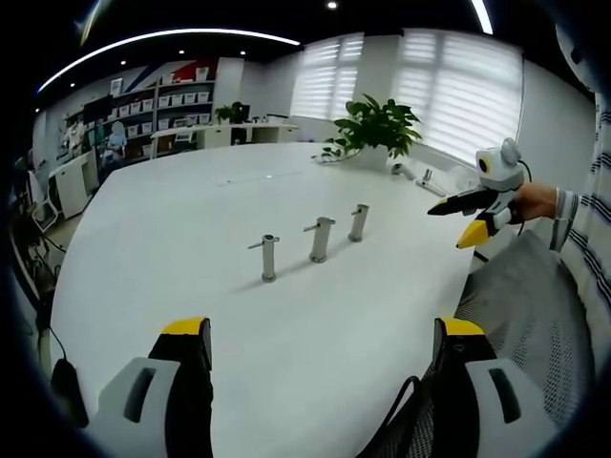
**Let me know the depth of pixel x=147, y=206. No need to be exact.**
I'd estimate 35 cm.

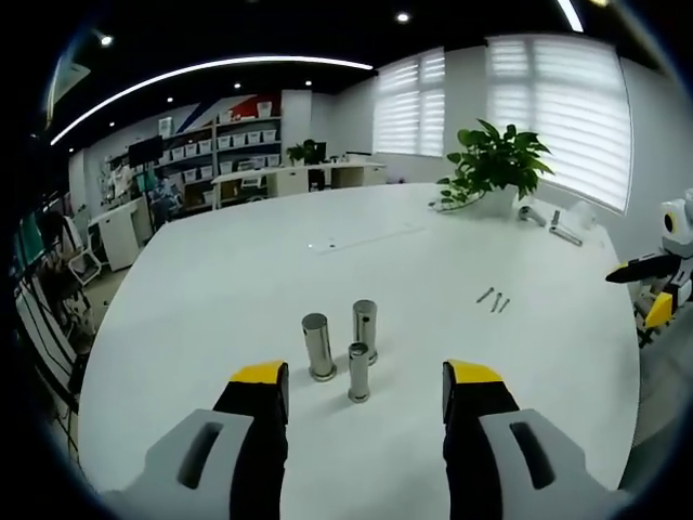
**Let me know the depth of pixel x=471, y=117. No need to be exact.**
I'd estimate 215 cm.

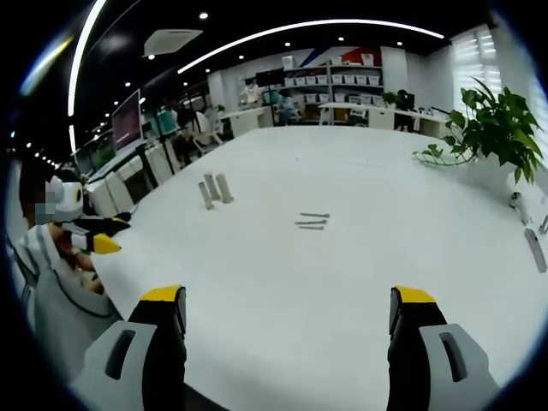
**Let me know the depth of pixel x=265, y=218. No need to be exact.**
I'd estimate 33 cm.

